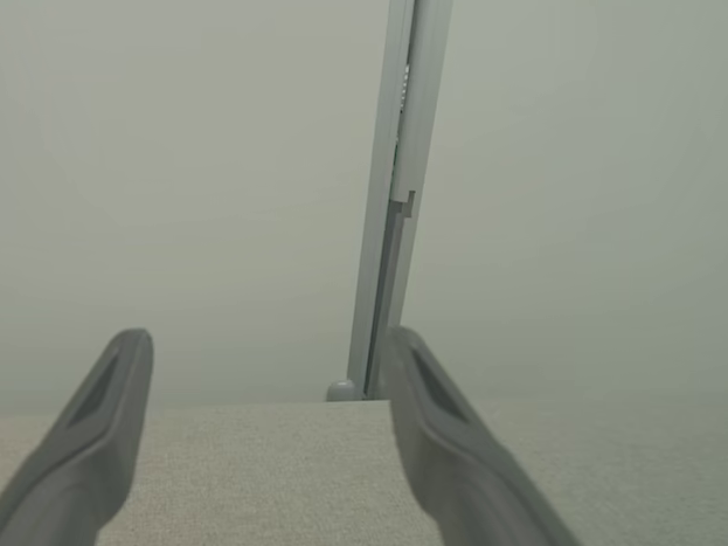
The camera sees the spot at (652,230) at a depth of 0.88 metres.
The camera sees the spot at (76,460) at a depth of 0.07 metres.
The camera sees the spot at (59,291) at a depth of 0.62 metres.
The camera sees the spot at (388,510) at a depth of 0.33 metres.
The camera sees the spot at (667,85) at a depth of 0.83 metres.
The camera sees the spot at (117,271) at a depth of 0.64 metres.
